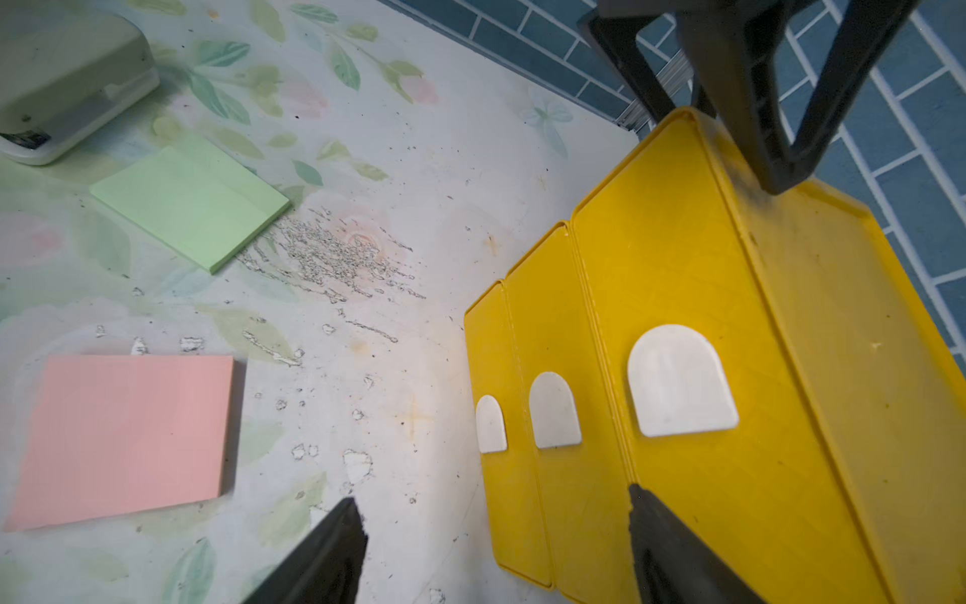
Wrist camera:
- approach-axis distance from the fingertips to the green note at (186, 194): 18 cm
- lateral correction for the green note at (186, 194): Left
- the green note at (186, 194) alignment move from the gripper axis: 21 cm left, 5 cm up
